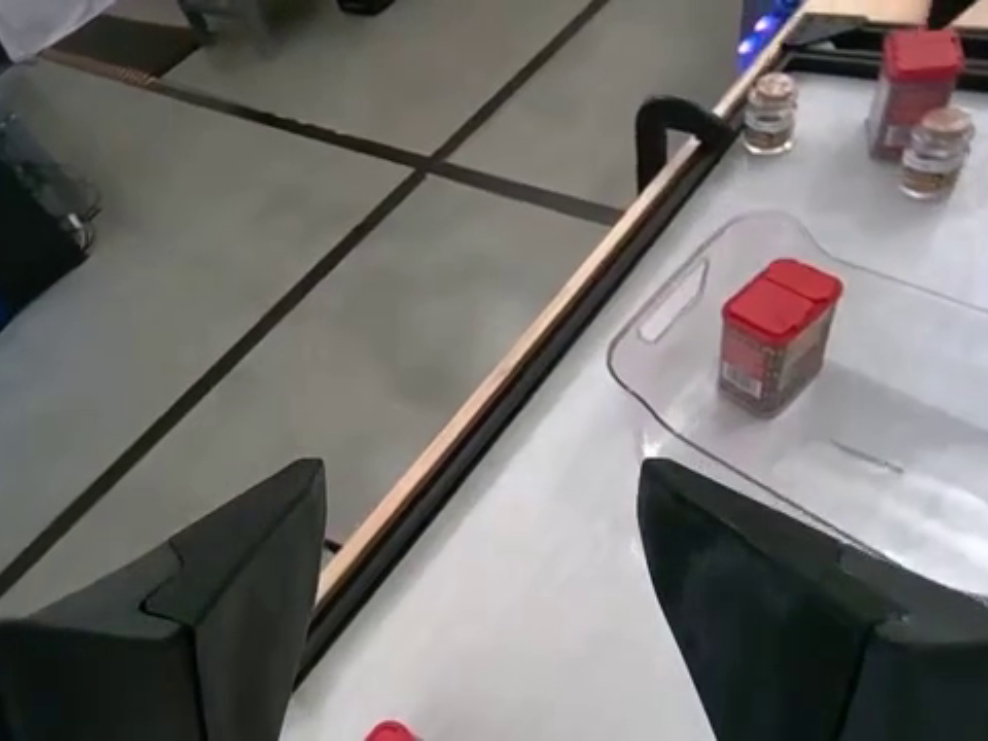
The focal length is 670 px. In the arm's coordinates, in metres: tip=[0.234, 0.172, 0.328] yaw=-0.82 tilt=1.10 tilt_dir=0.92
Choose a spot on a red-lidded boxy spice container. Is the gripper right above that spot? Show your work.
Red-lidded boxy spice container: pixel (779, 315)
Spot straight below the gripper: below the picture
Gap right in the picture ≈ 0.138 m
Gap up in the picture ≈ 0.240 m
Picture right, in the arm's axes = (cos(yaw), sin(yaw)) = (cos(-0.82), sin(-0.82)) = (0.682, -0.731)
Picture up, in the arm's axes = (-sin(yaw), cos(yaw)) = (0.731, 0.682)
Move = gap right × picture right + gap up × picture up = 0.138 × (0.682, -0.731) + 0.240 × (0.731, 0.682) = (0.270, 0.063) m
Goal = tip + move = (0.234, 0.172) + (0.270, 0.063) = (0.504, 0.235) m
Distance to move = √(0.270² + 0.063²) = 0.277 m
Lined up (within 0.02 m)? 0.277 ≥ 0.02, so no
